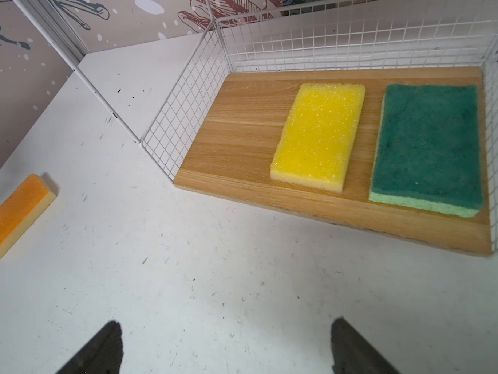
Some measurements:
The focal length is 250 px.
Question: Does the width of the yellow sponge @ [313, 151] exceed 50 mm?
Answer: Yes.

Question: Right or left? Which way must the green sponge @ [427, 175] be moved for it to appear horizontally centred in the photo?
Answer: Left.

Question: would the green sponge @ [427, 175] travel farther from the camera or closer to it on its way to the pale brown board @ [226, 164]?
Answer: Farther.

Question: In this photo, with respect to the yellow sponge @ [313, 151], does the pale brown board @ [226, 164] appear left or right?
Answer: Left.

